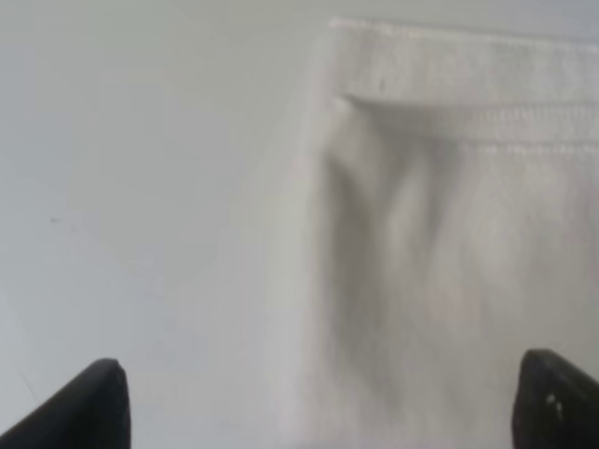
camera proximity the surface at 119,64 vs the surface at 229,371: surface at 229,371
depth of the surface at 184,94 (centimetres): 30
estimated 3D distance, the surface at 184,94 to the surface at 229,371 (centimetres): 13
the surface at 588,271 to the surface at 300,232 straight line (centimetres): 13
